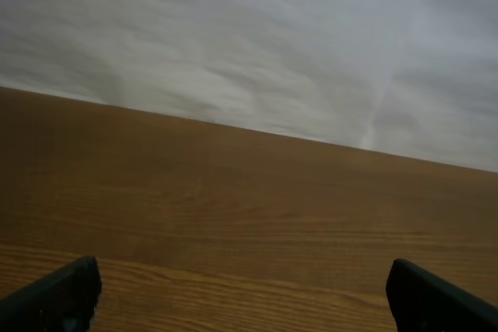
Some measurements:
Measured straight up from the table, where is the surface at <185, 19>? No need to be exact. 193 mm.
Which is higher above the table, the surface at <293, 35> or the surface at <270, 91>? The surface at <293, 35>.
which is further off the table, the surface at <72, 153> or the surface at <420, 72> The surface at <420, 72>.
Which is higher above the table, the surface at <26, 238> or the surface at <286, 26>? The surface at <286, 26>.
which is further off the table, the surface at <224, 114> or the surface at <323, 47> The surface at <323, 47>.
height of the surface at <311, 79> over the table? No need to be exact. 128 mm.
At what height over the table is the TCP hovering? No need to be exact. 174 mm.
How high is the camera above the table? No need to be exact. 252 mm.
